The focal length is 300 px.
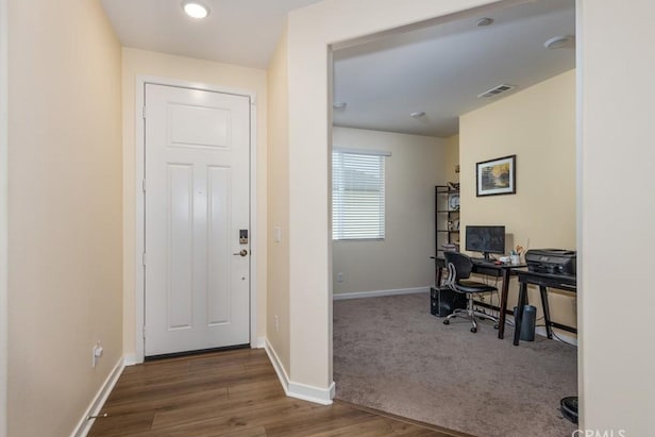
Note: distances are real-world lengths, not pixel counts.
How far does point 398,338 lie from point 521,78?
9.83 feet

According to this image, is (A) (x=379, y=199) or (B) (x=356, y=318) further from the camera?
(A) (x=379, y=199)

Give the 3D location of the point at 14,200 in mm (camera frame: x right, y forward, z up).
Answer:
(-1159, 1116, 67)

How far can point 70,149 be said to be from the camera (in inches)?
62.2

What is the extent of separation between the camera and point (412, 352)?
2833mm

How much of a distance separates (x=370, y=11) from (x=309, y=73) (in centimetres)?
52

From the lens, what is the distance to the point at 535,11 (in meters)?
2.15

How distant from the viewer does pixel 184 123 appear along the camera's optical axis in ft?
8.85

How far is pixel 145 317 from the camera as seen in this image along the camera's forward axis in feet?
8.46

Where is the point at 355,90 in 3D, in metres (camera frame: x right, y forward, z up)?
(0.32, 3.46, 1.44)

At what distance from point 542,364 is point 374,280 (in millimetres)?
2603

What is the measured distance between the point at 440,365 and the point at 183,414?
77.9 inches

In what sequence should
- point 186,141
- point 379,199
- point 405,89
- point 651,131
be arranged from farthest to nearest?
point 379,199 > point 405,89 > point 186,141 > point 651,131

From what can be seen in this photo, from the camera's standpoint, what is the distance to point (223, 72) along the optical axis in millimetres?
2826

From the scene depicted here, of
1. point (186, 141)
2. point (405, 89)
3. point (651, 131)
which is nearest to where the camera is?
point (651, 131)

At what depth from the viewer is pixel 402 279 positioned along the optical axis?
5.16 m

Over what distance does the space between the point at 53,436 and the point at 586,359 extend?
2503 mm

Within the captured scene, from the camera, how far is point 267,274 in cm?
289

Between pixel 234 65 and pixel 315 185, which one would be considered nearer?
pixel 315 185

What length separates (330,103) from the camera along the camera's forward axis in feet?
6.75

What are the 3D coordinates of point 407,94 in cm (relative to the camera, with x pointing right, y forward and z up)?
(93, 354, 144)

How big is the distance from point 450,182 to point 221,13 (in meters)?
4.22

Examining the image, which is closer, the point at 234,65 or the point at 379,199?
the point at 234,65
